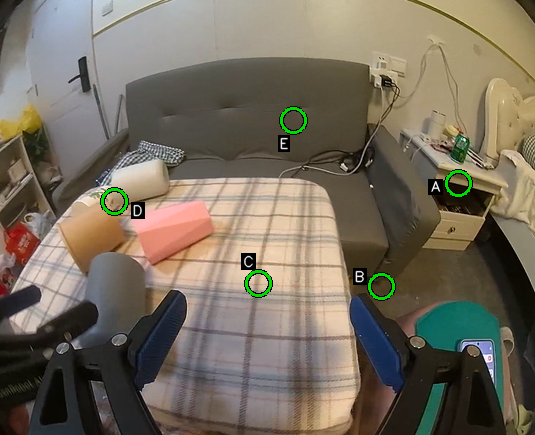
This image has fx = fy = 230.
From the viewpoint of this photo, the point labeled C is 24.3 centimetres away.
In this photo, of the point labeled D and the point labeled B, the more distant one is the point labeled B.
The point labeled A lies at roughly 63.6 centimetres from the camera.
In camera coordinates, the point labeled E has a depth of 84.5 centimetres.
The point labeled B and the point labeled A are 52.7 centimetres apart.
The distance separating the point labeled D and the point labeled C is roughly 31.2 centimetres.
